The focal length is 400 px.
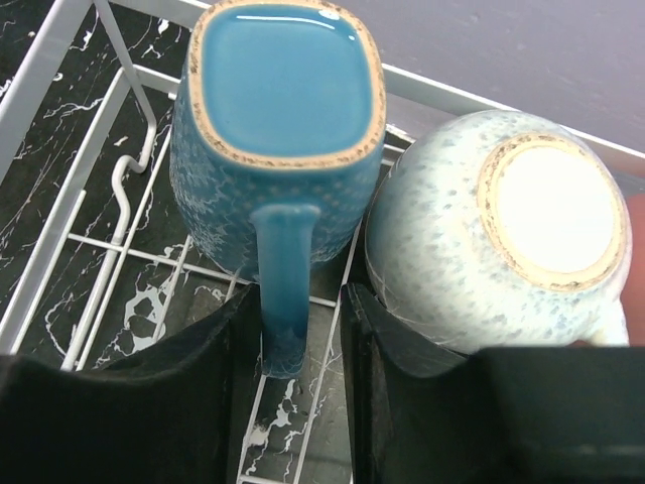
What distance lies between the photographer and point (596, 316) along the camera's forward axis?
131 mm

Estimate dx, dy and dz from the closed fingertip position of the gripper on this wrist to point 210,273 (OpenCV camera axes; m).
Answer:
(-0.057, -0.001, 0.079)

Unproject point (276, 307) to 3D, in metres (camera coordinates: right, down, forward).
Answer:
(-0.014, 0.018, 0.116)

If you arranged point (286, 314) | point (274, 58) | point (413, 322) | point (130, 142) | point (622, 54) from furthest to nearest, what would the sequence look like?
point (130, 142)
point (622, 54)
point (413, 322)
point (286, 314)
point (274, 58)

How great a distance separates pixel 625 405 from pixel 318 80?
8.9 cm

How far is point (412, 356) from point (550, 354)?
45mm

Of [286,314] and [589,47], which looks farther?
[589,47]

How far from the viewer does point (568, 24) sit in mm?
187

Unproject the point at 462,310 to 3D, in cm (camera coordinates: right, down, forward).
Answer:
(4.5, 2.1, 12.9)

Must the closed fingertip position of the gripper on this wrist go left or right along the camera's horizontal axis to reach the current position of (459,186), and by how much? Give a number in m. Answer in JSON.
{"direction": "right", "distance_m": 0.052}

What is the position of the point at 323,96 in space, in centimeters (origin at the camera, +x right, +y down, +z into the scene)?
(0.0, -3.6, 9.6)

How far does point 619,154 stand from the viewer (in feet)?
0.56

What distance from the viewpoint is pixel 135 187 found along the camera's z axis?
0.23m

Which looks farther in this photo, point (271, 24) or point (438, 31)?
point (438, 31)

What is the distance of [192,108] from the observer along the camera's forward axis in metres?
0.09

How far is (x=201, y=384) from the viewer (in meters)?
0.07

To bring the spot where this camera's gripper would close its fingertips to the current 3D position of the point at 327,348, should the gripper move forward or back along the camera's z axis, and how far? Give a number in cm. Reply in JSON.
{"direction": "forward", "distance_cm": 8.4}

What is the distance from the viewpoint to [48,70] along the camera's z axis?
5.38 inches

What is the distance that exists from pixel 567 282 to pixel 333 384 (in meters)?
0.15

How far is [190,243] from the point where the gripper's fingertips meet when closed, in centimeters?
10.8

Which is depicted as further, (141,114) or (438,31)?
(141,114)

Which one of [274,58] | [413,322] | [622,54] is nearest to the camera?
[274,58]

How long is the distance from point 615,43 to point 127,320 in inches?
11.20

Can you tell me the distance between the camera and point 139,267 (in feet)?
0.73

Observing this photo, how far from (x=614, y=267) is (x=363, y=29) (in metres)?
0.11

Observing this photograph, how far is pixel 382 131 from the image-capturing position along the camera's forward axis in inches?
3.94
